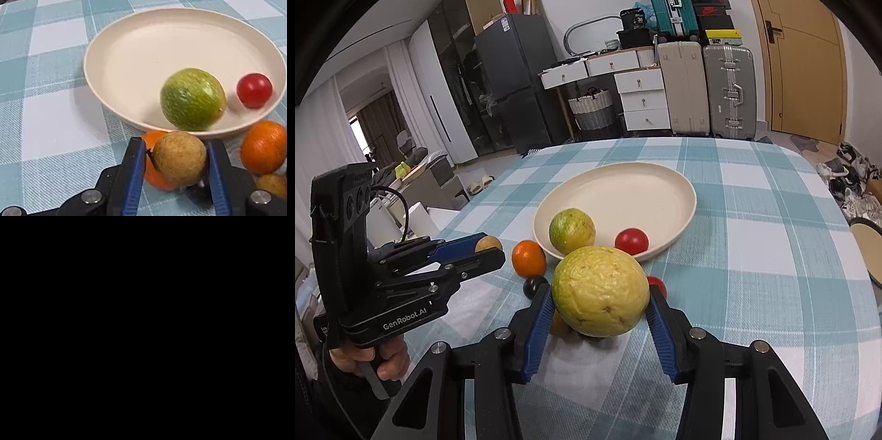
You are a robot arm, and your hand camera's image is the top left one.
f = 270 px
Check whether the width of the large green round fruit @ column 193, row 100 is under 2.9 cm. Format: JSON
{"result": false}
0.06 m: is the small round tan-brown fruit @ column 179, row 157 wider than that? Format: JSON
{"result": false}
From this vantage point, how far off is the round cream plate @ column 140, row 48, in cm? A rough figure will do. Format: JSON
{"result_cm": 30}
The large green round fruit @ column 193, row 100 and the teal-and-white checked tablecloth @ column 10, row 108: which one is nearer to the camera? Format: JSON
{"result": "large green round fruit"}
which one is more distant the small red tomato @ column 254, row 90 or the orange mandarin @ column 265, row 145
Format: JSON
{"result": "small red tomato"}
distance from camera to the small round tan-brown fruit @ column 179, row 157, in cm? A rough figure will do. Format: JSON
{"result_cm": 11}
